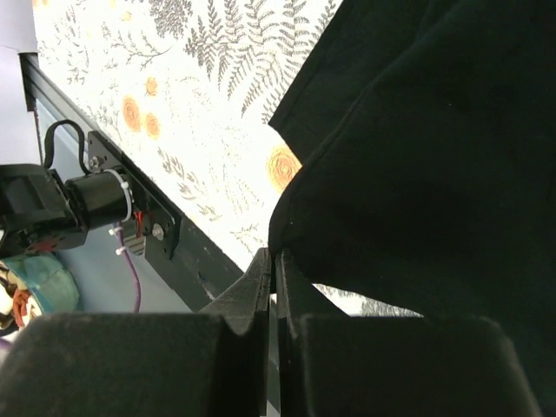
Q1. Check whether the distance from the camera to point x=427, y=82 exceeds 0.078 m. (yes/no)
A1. yes

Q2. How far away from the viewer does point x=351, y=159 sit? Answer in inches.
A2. around 7.3 in

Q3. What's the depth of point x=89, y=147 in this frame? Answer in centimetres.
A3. around 45.0 cm

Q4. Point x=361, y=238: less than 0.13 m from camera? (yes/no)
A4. no

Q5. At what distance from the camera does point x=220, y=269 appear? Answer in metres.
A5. around 0.341 m

